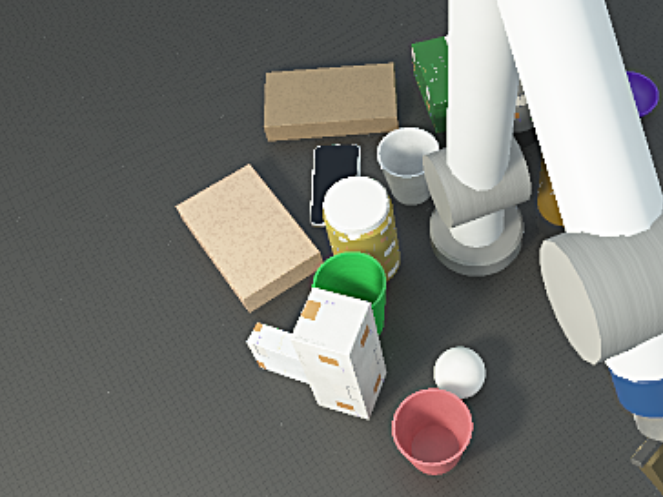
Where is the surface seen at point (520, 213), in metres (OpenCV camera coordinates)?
(0.259, -0.048, 1.169)

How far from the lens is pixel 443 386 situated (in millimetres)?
1045

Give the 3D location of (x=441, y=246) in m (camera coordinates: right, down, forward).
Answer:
(0.149, -0.003, 1.157)

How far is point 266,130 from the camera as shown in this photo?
1.316 m

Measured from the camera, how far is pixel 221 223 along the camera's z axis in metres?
1.224

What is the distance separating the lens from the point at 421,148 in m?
1.225

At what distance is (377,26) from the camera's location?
1435 mm

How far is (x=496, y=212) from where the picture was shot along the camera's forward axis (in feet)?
3.582

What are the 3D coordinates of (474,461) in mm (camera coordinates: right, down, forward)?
(173, 257, 1034)

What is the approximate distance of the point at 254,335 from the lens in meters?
1.082

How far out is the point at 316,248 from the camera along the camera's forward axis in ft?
3.871

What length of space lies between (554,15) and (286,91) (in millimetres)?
779

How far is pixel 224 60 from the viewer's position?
1.439m
